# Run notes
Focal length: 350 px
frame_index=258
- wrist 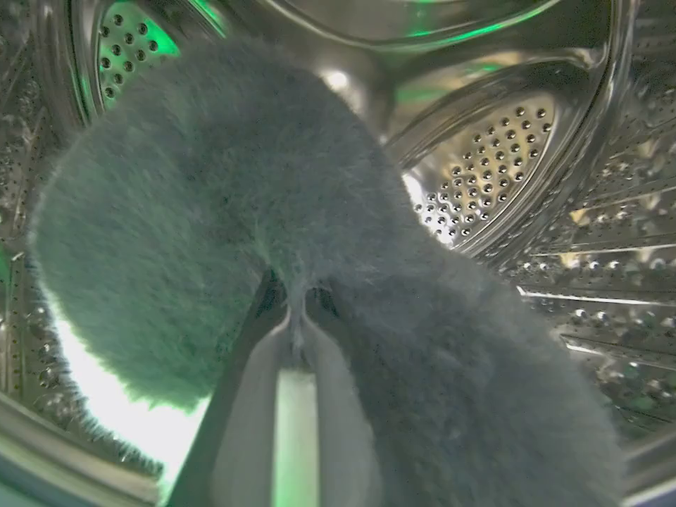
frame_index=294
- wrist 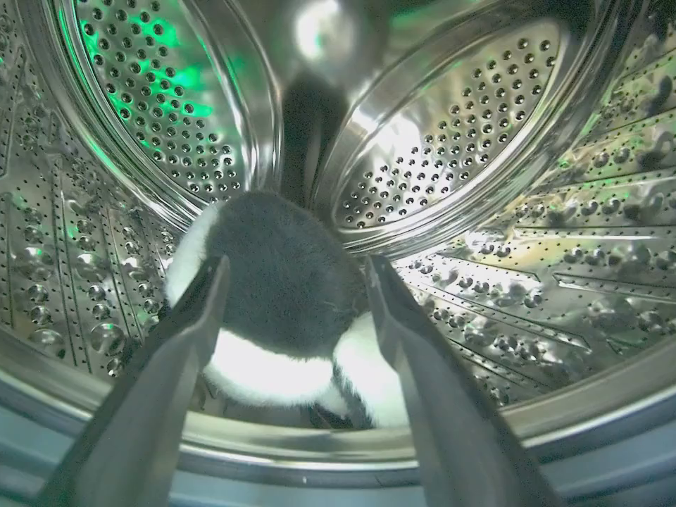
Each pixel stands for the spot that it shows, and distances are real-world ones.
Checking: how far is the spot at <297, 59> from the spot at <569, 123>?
~10.8 inches
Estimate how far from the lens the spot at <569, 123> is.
13.7 inches, roughly.
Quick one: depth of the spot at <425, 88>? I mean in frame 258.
Maybe 14.0 inches.
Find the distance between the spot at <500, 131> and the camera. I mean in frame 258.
Looks like 15.0 inches.
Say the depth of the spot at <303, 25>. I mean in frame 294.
About 12.5 inches.
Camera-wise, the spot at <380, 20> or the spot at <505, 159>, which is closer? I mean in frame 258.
Looks like the spot at <380, 20>.
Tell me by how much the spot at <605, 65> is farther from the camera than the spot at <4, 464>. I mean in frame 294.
Just about 8.6 inches.
